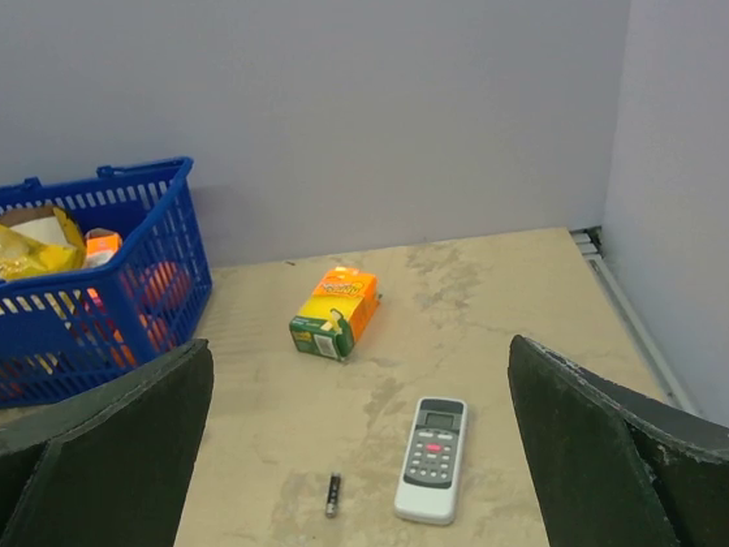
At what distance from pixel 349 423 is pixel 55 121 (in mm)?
590

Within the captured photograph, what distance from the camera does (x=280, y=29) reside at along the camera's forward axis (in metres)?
0.648

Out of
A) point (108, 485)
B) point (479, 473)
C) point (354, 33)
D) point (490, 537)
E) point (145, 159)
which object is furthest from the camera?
point (145, 159)

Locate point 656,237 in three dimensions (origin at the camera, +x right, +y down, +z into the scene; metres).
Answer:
(0.350, -0.043, 0.611)

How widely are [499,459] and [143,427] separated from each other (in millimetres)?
447

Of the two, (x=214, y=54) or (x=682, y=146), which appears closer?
(x=682, y=146)

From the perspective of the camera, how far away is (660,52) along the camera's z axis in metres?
0.563

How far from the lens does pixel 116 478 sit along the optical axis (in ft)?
0.295

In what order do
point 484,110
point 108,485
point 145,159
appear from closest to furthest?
1. point 108,485
2. point 484,110
3. point 145,159

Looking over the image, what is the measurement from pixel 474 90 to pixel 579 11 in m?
0.152

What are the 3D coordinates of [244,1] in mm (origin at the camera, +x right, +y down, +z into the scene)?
(-147, -332, 630)

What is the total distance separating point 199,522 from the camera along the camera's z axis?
0.481 m

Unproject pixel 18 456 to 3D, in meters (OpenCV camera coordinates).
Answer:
(-0.045, 0.024, 0.065)

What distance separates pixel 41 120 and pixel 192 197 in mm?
227

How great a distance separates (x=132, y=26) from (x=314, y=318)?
43.5 centimetres

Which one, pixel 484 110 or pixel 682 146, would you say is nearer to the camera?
pixel 682 146

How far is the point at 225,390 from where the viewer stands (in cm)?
62.1

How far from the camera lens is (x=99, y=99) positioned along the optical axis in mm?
702

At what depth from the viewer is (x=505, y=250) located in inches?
30.26

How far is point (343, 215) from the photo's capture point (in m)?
0.799

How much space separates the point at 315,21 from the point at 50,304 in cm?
45.2

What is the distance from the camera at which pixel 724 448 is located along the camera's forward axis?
68mm

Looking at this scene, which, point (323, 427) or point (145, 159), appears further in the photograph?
point (145, 159)
